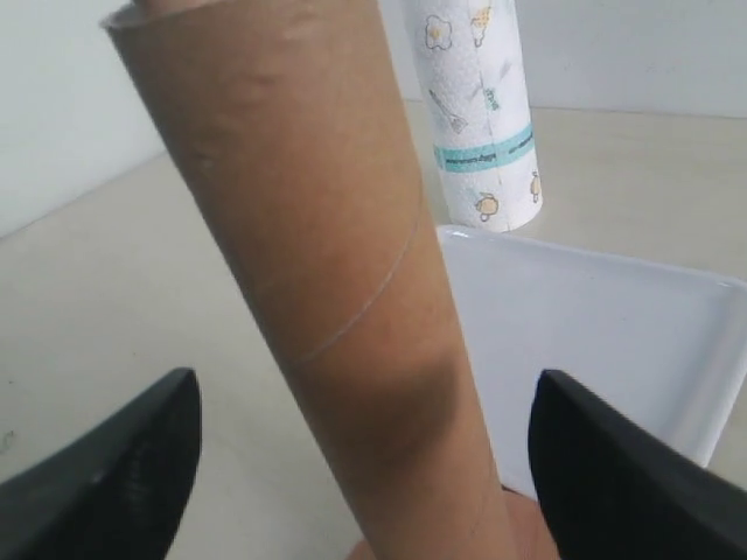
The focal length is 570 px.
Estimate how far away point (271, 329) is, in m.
0.133
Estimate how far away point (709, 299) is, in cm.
35.8
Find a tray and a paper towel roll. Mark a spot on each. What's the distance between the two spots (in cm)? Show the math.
Tray: at (649, 333), depth ≈ 35.1 cm
Paper towel roll: at (465, 40), depth ≈ 41.4 cm
Offset across the image ≈ 22.5 cm
Depth offset = 41.4 - 35.1 = 6.3 cm
Total distance = sqrt(offset across the image^2 + depth offset^2) = sqrt(22.5^2 + 6.3^2) = 23.4 cm
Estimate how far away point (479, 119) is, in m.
0.444
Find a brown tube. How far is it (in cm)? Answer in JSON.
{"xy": [271, 96], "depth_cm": 9.8}
